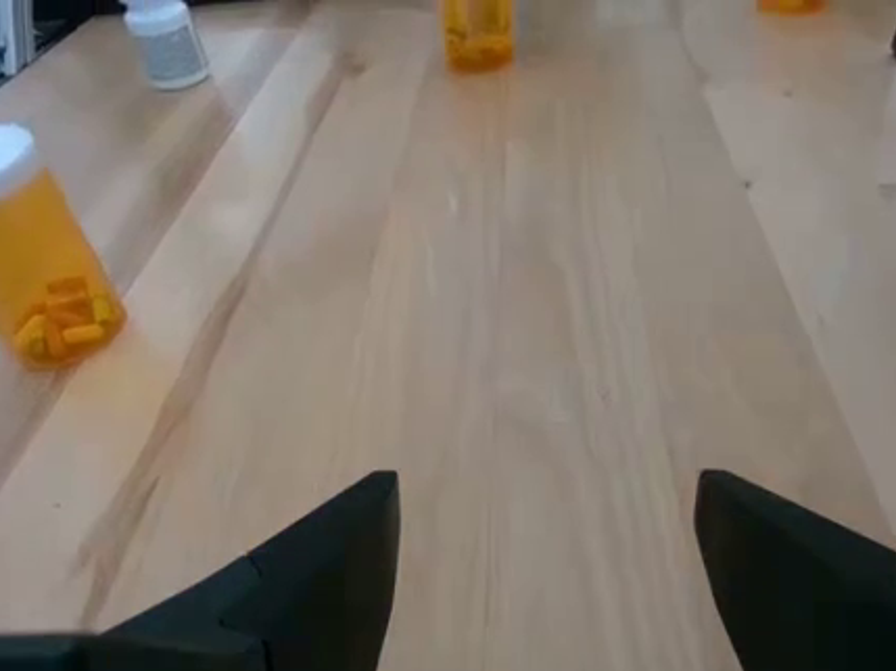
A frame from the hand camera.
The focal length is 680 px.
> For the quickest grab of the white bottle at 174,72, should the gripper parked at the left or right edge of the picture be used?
Left
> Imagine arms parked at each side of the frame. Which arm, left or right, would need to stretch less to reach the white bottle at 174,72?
Left
